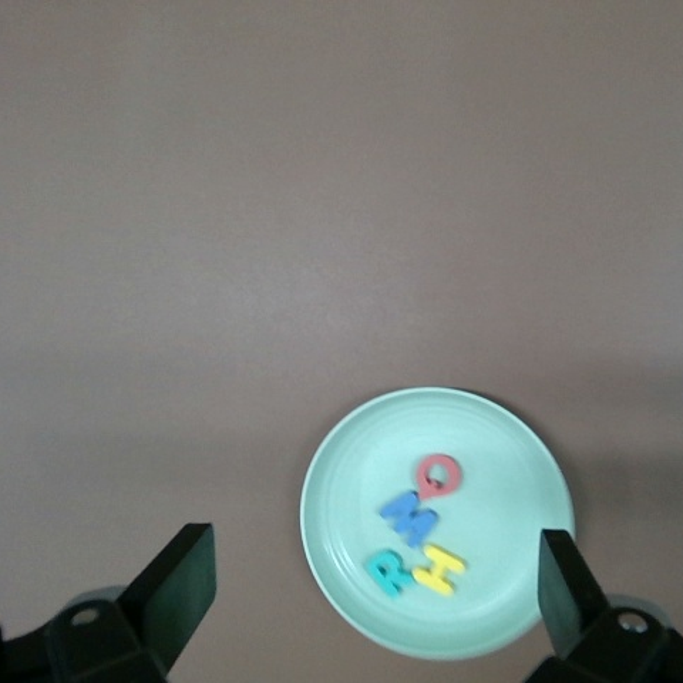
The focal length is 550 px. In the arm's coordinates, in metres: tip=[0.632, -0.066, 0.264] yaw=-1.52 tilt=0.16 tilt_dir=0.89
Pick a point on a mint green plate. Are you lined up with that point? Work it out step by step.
Mint green plate: pixel (511, 497)
Where the gripper would land: (440, 434)
Offset right in the image ≈ 0.053 m
Offset up in the image ≈ -0.047 m
Image right, in the arm's axes = (cos(yaw), sin(yaw)) = (cos(-1.52), sin(-1.52)) = (0.051, -0.999)
Image up, in the arm's axes = (-sin(yaw), cos(yaw)) = (0.999, 0.051)
Move = offset right * image right + offset up * image up = 0.053 * (0.051, -0.999) + (-0.047) * (0.999, 0.051) = (-0.044, -0.055) m
Target = tip + move = (0.632, -0.066) + (-0.044, -0.055) = (0.588, -0.121) m
Distance to move = sqrt((-0.044)^2 + (-0.055)^2) = 0.070 m
Lined up (within 0.02 m)? 0.070 >= 0.02, so no
